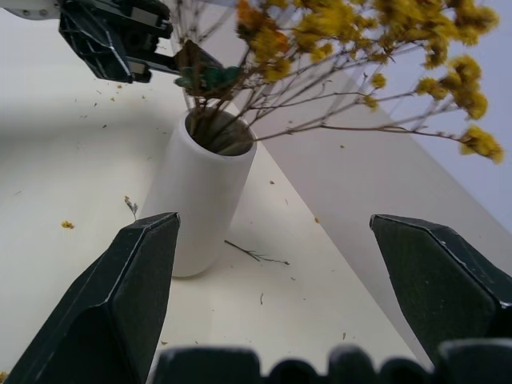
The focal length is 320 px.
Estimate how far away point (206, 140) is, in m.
0.24
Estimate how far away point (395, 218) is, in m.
0.10
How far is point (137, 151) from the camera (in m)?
0.37
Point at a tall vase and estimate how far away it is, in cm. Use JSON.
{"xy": [198, 183], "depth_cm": 21.9}
